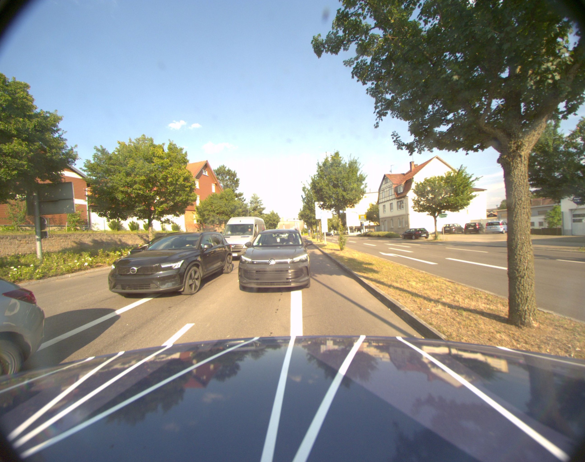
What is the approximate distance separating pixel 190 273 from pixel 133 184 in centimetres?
1223

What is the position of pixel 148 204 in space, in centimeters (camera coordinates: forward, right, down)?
(1499, -1060, -208)

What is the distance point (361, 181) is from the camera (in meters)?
12.9

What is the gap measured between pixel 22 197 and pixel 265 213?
43106mm

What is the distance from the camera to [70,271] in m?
8.37

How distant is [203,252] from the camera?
6847 mm

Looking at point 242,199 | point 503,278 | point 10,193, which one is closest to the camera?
point 503,278

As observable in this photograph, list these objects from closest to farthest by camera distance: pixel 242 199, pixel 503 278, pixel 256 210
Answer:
pixel 503 278
pixel 242 199
pixel 256 210

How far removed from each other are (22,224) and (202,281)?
69.0ft

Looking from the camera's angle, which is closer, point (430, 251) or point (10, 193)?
point (10, 193)

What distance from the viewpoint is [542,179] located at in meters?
12.3

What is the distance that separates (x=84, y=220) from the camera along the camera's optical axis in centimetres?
2029

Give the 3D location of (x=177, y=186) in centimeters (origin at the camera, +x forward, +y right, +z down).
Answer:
(1518, -856, -346)

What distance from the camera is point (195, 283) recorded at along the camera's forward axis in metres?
5.40

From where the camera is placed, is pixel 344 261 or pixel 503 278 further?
pixel 344 261

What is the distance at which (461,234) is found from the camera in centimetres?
2798

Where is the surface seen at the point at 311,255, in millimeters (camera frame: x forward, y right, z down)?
(13935, 1228, 1506)

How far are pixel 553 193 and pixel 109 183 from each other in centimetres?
2681

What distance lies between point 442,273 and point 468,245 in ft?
43.9

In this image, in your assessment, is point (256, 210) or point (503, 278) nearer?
point (503, 278)

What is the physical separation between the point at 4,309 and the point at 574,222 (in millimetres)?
38451

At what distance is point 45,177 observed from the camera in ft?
28.1

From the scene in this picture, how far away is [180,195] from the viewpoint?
606 inches
